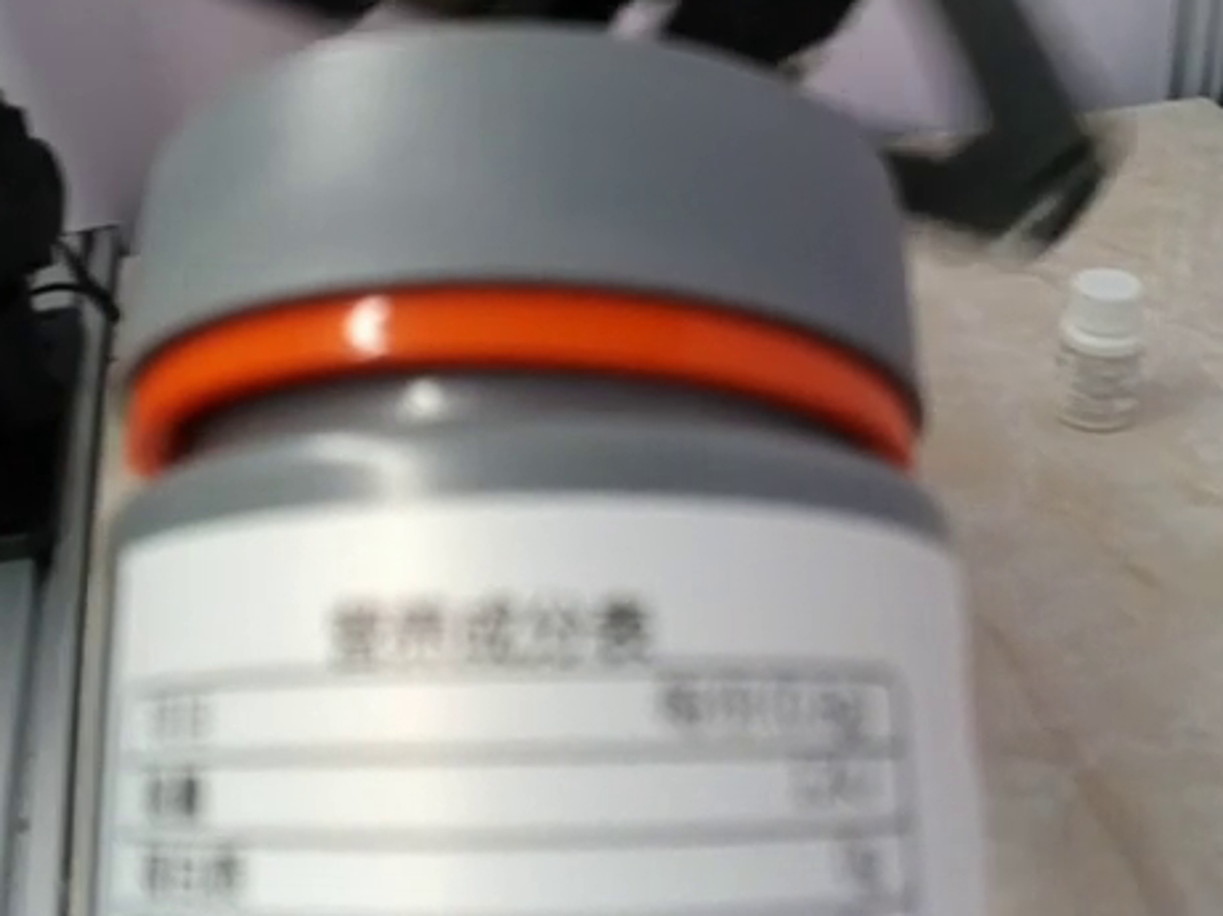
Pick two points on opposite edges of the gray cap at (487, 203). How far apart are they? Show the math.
Real size ≈ 4.3 cm
Endpoints: (148, 194), (899, 214)
Size in the image = sqrt((899 - 148)^2 + (214 - 194)^2) = 751 px
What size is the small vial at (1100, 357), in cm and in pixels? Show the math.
Real size ≈ 6.5 cm
Endpoints: (1100, 269), (1100, 431)
Size in the image = 431 - 269 = 162 px
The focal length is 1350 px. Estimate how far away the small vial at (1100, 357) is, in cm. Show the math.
Distance = focal length * real size / size in the image = 1350 * 6.5 / 162 = 54.2 cm
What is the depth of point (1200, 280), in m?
0.624
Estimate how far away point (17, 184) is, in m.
0.509
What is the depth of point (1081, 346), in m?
0.509
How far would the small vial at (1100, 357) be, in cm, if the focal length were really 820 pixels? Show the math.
Distance = focal length * real size / size in the image = 820 * 6.5 / 162 = 32.9 cm
